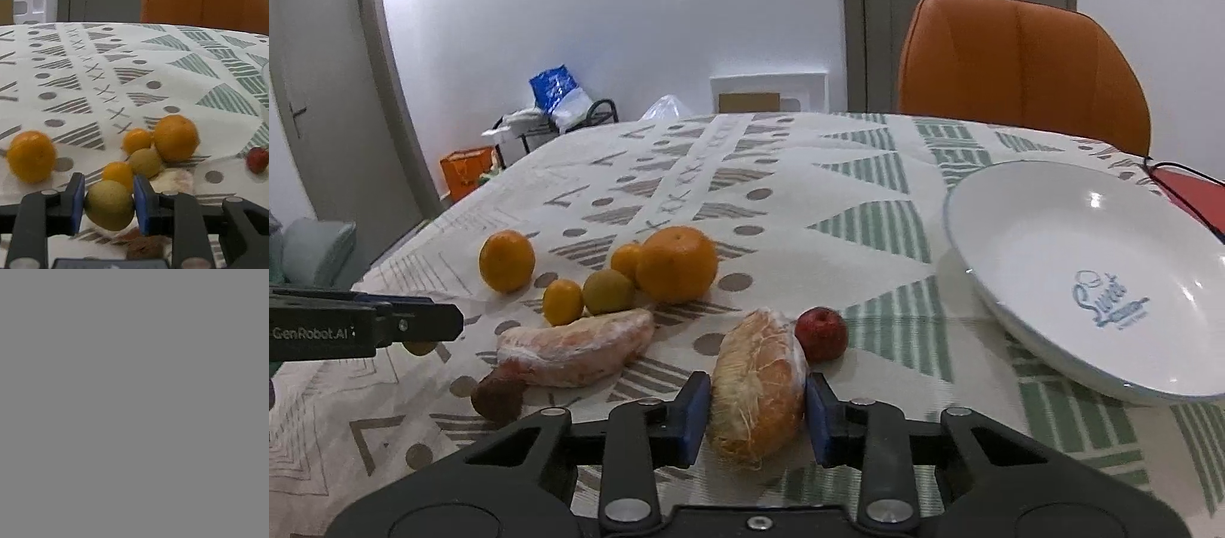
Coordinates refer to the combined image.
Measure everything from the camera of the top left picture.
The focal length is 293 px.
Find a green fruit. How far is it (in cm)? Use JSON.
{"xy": [146, 162], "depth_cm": 22.9}
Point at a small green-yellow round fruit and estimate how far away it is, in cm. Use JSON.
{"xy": [109, 205], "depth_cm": 12.8}
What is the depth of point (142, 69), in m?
0.368
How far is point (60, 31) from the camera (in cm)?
47.0
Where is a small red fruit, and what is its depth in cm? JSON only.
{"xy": [258, 159], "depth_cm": 24.5}
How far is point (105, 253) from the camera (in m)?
0.179
